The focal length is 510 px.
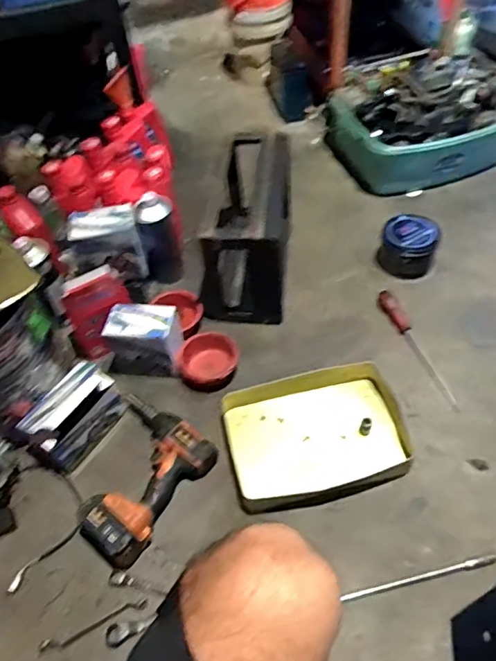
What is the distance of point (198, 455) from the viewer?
2.913ft

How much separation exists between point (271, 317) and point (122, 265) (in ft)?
1.154

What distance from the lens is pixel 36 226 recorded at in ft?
3.893

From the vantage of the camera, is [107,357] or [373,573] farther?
[107,357]

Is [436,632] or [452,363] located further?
[452,363]

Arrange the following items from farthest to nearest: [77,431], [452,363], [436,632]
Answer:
1. [452,363]
2. [77,431]
3. [436,632]

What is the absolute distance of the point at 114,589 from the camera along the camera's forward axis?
81.8 centimetres

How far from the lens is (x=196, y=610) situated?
1.315 ft

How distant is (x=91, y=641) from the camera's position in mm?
771

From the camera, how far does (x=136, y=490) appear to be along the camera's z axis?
0.916 meters

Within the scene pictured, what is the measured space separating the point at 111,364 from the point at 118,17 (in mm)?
973

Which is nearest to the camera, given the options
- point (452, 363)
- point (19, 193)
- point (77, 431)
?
point (77, 431)

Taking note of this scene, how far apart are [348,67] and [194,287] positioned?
2.686 ft

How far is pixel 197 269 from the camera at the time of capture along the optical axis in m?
1.275

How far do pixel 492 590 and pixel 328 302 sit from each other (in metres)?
0.645

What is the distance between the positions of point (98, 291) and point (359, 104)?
88.2 cm

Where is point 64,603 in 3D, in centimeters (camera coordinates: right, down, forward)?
(-29.2, 43.5, 80.8)

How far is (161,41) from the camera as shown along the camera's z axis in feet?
6.303

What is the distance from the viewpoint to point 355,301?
3.885 ft

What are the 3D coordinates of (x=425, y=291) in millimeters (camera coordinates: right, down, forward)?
(421, -93, 1201)

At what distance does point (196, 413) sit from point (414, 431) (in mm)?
428

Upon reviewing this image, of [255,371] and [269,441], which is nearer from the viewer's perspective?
[269,441]

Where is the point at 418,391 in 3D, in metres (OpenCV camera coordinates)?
(0.337, 0.121, 1.003)
